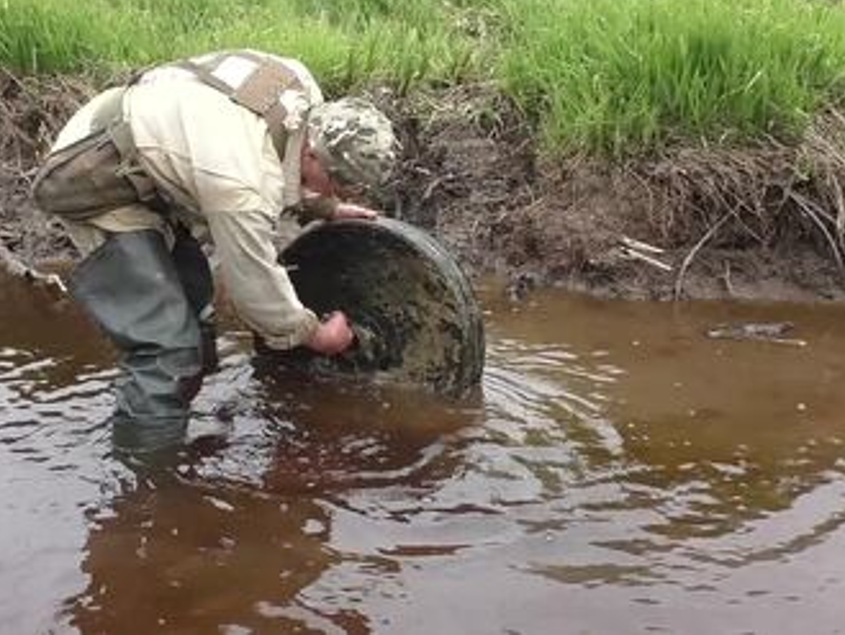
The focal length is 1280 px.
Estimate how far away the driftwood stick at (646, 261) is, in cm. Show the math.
Edges: (622, 252), (672, 269)
Actual span ~ 23.3 cm
Apparent span = sqrt((672 - 622)**2 + (269 - 252)**2) = 53 px
Distance = focal length * actual span / apparent span = 1280 * 23.3 / 53 = 562.7 cm
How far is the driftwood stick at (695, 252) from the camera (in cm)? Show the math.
Edges: (726, 212), (672, 296)
Actual span ~ 43.8 cm
Apparent span = sqrt((726 - 672)**2 + (296 - 212)**2) = 100 px
Distance = focal length * actual span / apparent span = 1280 * 43.8 / 100 = 560.6 cm
